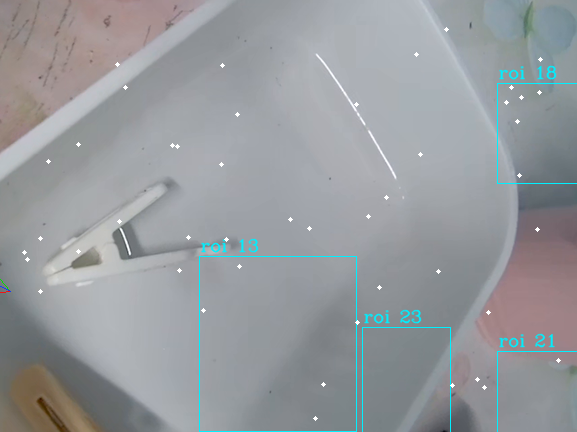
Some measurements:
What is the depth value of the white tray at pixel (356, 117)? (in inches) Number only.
10.0
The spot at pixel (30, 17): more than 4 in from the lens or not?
yes
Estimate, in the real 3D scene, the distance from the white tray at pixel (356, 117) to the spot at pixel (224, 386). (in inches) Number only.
5.8
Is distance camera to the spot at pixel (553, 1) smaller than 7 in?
no
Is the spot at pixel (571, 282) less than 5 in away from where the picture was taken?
no
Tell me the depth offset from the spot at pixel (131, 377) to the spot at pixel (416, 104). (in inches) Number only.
1.9
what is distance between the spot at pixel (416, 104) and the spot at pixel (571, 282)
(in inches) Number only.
4.7
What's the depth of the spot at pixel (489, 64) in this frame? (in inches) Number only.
13.4
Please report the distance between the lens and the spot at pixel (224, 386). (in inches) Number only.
8.2
